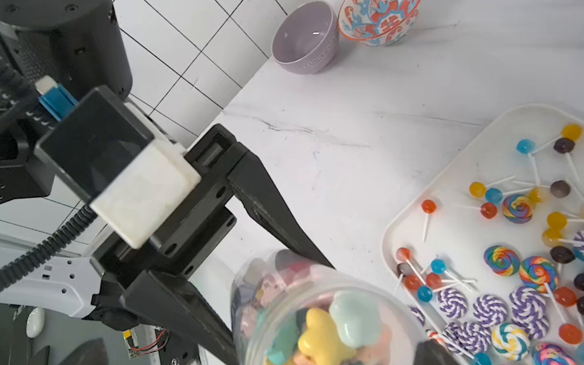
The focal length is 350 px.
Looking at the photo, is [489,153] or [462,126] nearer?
[489,153]

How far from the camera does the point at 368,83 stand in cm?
51.3

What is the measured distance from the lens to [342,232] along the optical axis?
0.453m

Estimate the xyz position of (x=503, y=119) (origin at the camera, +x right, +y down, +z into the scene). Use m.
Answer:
(0.225, -0.064, 0.393)

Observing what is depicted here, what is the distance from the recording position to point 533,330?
322 millimetres

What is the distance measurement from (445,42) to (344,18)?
0.146m

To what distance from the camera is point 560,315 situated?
0.312 meters

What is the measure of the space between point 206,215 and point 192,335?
5.8cm

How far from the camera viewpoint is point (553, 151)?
0.358 m

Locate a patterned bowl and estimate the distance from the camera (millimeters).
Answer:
[382,4], 529 millimeters

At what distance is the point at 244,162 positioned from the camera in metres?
0.193

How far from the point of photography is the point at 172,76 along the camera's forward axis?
638mm

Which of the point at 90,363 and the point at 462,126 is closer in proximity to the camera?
the point at 90,363

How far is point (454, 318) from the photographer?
356mm

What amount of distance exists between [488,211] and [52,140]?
1.240 ft

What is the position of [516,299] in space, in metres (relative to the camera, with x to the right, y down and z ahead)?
(0.195, 0.095, 0.332)

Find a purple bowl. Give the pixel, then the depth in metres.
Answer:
[305,39], 0.579 metres

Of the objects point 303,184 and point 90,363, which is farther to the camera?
point 303,184

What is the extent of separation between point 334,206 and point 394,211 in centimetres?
7.8
